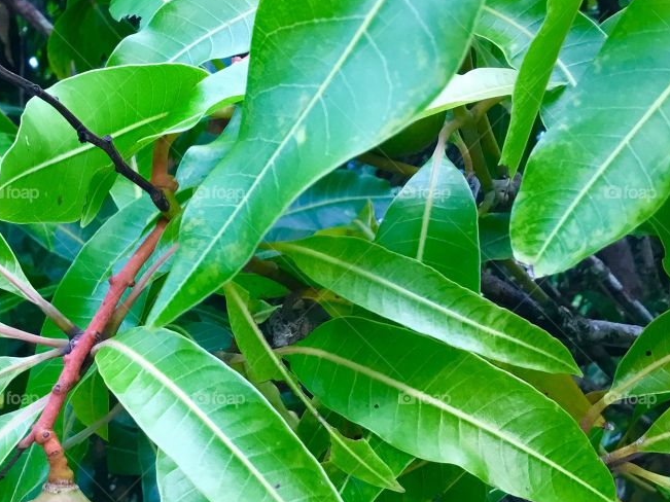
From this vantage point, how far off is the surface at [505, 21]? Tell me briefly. Around 51.3 cm.
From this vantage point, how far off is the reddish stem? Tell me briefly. Around 48.2 cm.
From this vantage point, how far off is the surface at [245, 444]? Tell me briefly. Around 43.2 cm.
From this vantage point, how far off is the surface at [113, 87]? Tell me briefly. Around 46.3 cm.
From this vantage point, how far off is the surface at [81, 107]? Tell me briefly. Around 46.3 cm.
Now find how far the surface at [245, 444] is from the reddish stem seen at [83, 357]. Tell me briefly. My estimate is 7.7 cm.
